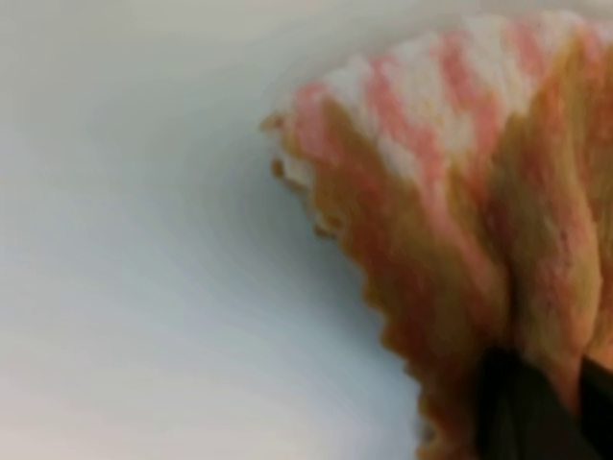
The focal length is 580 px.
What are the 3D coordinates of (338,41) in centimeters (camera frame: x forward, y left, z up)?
(12.1, -0.7, 3.8)

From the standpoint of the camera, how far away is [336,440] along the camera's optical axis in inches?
5.16

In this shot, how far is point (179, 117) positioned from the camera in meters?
0.116

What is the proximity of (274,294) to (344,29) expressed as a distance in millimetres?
57

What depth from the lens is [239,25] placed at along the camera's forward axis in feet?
0.383

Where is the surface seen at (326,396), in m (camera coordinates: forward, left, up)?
(0.129, -0.004, -0.037)

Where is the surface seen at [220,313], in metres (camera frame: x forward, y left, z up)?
(0.122, 0.018, -0.018)

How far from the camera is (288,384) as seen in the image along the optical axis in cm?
12.7

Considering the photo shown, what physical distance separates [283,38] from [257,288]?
0.051 metres

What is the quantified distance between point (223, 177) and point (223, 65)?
2.2 cm

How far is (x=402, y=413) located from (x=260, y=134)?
70mm

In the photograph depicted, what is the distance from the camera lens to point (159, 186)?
116mm

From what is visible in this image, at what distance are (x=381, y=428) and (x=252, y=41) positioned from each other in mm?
89

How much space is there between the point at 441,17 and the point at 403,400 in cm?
8.4

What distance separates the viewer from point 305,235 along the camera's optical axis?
0.124 meters

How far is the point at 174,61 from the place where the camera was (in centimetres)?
11.5

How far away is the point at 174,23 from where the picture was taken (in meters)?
0.114

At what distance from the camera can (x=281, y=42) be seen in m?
0.119
